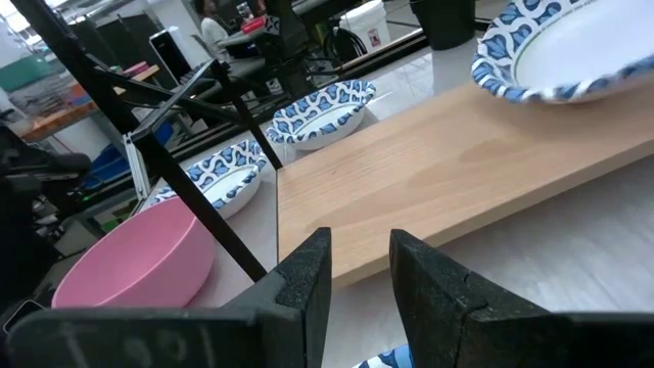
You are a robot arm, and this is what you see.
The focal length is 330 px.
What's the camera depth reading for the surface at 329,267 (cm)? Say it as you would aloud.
nine centimetres

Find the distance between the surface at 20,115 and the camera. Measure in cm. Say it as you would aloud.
one hundred thirty centimetres

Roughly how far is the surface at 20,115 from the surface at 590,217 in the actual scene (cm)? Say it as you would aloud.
one hundred eighty-one centimetres

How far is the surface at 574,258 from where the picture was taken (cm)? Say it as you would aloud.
nineteen centimetres

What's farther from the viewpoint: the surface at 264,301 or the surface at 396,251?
the surface at 396,251

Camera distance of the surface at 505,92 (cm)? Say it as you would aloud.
twenty-five centimetres

